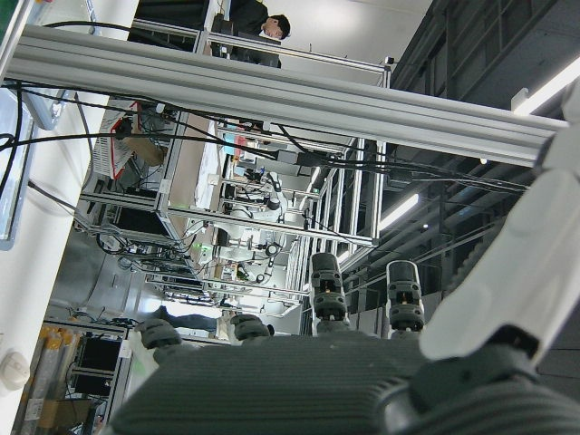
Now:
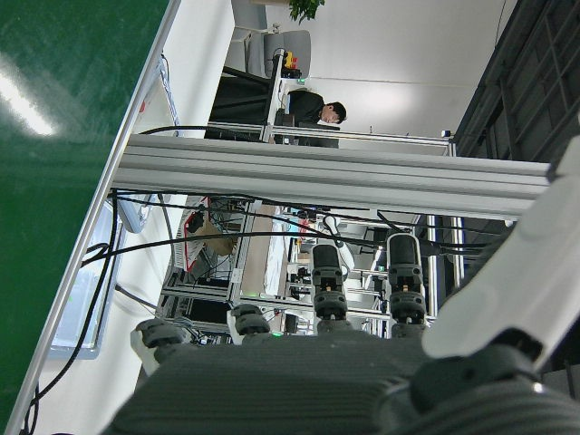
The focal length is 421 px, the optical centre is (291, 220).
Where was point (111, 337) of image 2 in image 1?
[27, 232]
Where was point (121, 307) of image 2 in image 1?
[36, 205]
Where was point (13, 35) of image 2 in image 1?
out of view
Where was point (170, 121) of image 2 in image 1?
[85, 15]
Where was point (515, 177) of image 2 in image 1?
[389, 103]
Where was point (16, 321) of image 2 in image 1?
out of view
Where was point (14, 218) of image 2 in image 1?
out of view
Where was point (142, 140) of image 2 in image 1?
[46, 32]
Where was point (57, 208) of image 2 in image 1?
out of view
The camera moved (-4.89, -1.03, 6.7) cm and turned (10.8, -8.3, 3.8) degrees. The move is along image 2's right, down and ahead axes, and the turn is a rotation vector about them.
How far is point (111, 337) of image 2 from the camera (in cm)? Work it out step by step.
Same point in image 1: (27, 232)
Lens distortion: small
Without the rotation = (27, 232) rotated by (-10.8, 8.3, -3.8) degrees = (104, 324)
Disparity in y = 324 - 337 = -13 px
Pixels from centre = 324 - 220 = 104 px
Depth = (focal length · move down - pixels from centre · move ahead) / disparity = (421 · (-1.03) - 104 · 6.7) / (-13) = (-433.63 - 696.8) / (-13) = -1130.43 / (-13) = 87.0 cm
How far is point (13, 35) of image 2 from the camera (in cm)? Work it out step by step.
Same point in image 1: out of view, so can't triangulate
Estimated depth ≈ 20.3 cm
